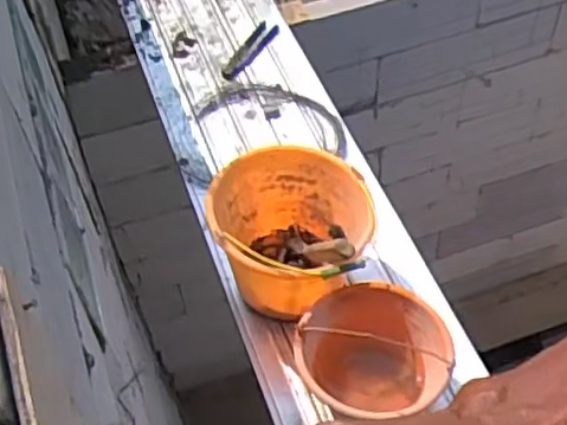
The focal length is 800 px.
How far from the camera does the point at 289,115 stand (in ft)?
6.13

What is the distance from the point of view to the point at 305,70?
218.0 centimetres

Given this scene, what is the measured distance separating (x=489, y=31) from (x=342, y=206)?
108.4 cm

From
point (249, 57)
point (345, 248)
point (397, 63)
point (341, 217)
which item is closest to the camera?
point (345, 248)

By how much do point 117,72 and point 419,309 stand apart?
3.743 ft

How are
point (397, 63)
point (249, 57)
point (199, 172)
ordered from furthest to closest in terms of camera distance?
point (397, 63) → point (249, 57) → point (199, 172)

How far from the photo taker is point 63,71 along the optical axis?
2.04 meters

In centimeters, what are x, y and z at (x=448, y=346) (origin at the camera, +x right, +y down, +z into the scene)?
(28.1, 22.8, 135.4)

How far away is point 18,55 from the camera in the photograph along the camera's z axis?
1183 millimetres

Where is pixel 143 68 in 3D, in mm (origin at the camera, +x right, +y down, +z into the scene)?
(-363, -376, 2088)

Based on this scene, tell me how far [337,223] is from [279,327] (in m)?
0.24

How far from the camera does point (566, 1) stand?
7.998 feet

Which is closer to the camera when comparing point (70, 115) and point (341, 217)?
point (341, 217)

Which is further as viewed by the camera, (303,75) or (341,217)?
(303,75)

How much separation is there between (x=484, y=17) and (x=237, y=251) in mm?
1333

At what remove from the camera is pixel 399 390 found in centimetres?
137.4

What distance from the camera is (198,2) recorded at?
88.40 inches

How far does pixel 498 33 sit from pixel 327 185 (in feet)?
3.77

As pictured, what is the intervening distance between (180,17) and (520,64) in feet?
3.61

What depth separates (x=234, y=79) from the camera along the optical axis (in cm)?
197.9

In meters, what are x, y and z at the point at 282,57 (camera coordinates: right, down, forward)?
(-0.003, -0.407, 2.106)

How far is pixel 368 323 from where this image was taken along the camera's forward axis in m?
1.35

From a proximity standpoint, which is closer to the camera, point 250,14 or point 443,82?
point 250,14
